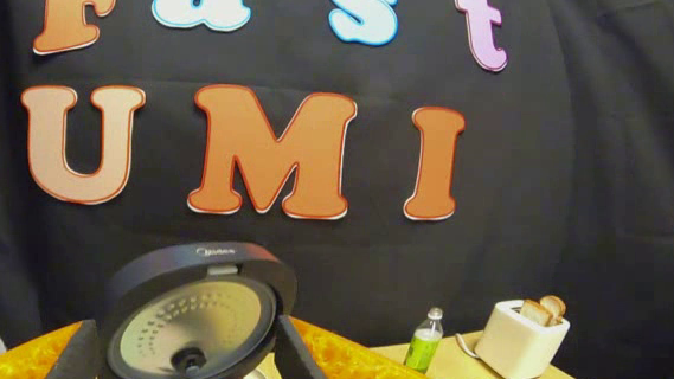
The spot at (244,134) is how far from the camera? Measure in cm. A rough figure will do.
83 cm
How far would I have to move to get from the spot at (244,134) to the spot at (95,230) in a straight line? Measure in cm. A rough figure will do.
46 cm
the camera and the spot at (167,14) less than 200 cm apart? Answer yes or no.
yes
Next: the spot at (95,81) or the spot at (56,306), which is closer to the camera?
the spot at (95,81)
